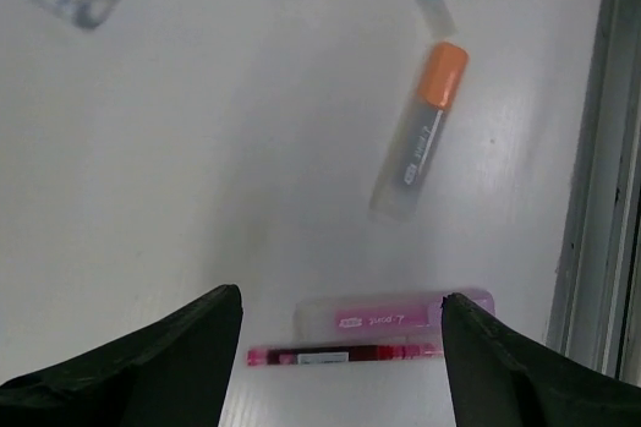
Tip to tip, the orange-capped highlighter measures about 11.3 cm.
The estimated width of the orange-capped highlighter is 2.6 cm.
